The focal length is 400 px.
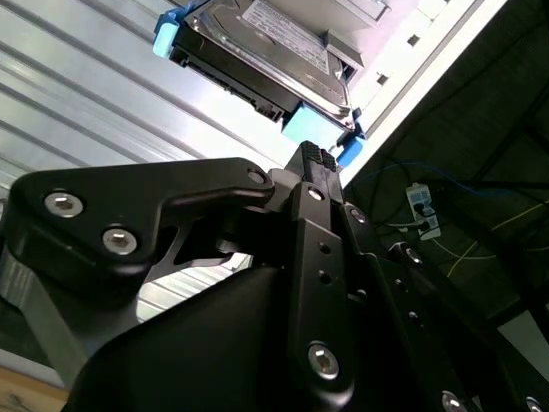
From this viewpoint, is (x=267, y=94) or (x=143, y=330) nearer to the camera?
(x=143, y=330)

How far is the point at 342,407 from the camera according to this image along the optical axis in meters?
0.06

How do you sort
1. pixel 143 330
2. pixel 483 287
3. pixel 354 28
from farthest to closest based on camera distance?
pixel 483 287
pixel 354 28
pixel 143 330

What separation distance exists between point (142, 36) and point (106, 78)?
5.5 cm

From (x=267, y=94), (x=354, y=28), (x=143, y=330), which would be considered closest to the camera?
(x=143, y=330)

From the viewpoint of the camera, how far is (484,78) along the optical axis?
1091 millimetres

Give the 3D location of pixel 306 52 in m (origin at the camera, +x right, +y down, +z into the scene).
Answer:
(0.020, -0.097, 0.245)

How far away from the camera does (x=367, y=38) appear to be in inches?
12.21

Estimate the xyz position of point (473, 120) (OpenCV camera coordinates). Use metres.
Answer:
(0.602, -0.259, 1.164)

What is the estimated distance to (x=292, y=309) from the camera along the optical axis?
0.07 meters

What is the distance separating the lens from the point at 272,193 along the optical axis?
11.6 cm

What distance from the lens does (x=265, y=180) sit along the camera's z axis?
117 mm

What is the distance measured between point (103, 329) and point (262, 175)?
2.49 inches

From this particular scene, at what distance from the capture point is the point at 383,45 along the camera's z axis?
12.34 inches

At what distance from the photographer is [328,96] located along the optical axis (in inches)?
8.16

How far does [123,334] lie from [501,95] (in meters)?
1.30

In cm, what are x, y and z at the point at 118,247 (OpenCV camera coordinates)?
(-2.8, 0.7, 7.2)

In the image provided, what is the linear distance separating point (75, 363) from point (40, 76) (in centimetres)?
37.5

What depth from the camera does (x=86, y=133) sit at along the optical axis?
39.1 cm

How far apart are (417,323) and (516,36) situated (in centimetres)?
122.2

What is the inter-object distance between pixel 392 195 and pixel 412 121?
0.28 meters

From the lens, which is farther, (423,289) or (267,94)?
(267,94)
